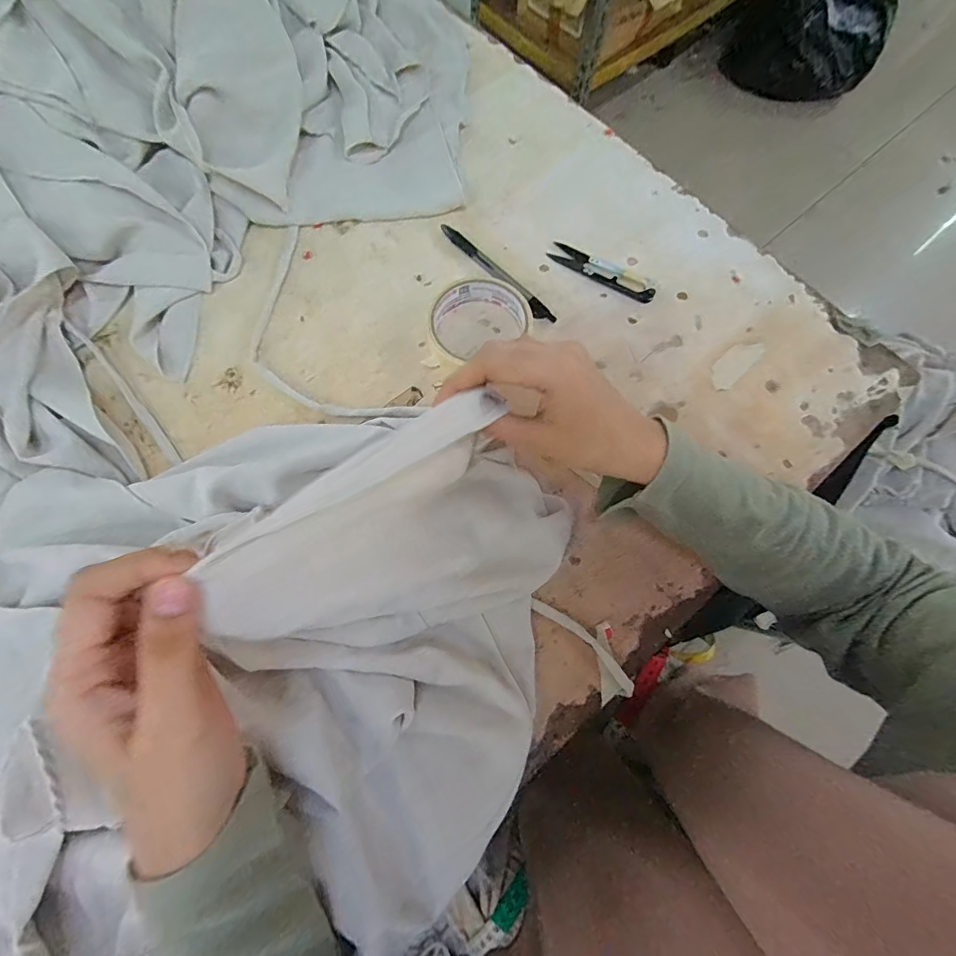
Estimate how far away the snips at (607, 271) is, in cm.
41.4
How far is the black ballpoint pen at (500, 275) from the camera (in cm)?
41.1
